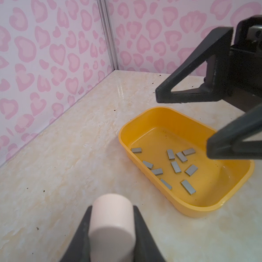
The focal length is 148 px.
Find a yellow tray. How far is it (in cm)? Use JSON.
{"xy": [203, 209], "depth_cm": 21.8}
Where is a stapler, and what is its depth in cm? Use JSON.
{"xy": [111, 226], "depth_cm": 6.2}
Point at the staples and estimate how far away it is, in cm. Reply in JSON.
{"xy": [176, 167], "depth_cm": 33.5}
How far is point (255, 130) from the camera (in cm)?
7.8
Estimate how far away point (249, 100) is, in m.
0.132
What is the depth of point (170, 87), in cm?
14.0
